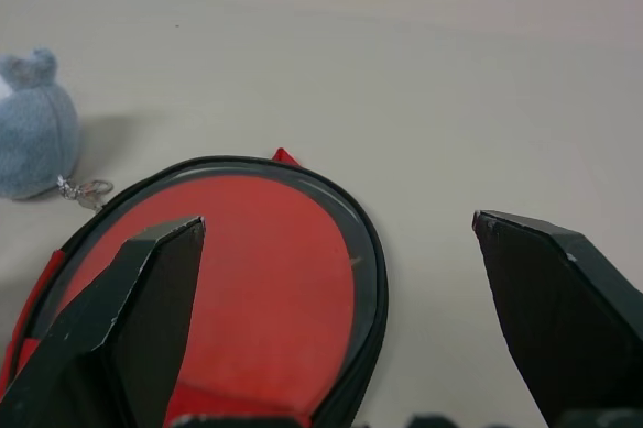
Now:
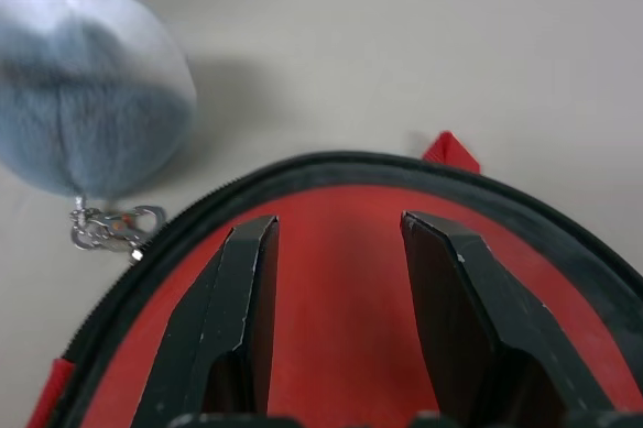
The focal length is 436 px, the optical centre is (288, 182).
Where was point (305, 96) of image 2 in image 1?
hidden
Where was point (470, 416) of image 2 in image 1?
on the gripper
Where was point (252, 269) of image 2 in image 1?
on the gripper
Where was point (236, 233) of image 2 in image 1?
on the gripper
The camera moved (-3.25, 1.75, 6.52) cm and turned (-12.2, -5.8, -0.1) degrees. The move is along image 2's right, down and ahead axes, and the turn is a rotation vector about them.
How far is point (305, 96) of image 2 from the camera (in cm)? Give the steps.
Same point in image 1: hidden, so can't triangulate
Estimated depth ≈ 19.2 cm
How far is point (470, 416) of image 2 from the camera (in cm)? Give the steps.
Same point in image 1: it moves with the camera, so can't triangulate
Estimated depth ≈ 6.6 cm
